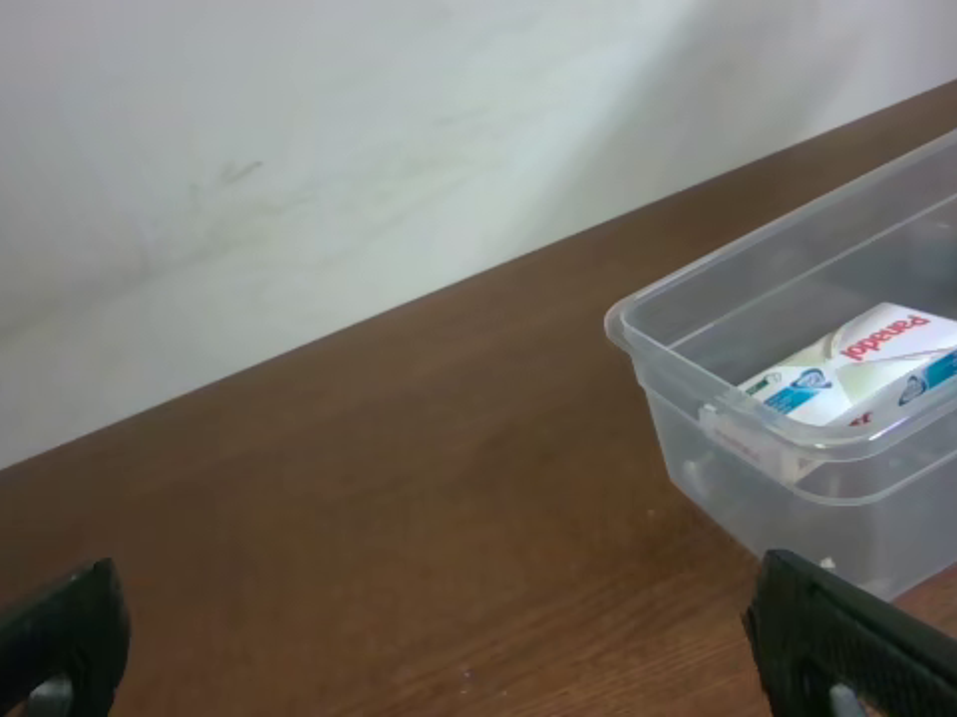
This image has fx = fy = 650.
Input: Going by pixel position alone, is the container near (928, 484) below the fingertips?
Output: no
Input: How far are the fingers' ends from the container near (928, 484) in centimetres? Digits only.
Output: 20.4
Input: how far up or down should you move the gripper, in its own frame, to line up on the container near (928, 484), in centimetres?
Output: 6.1 down
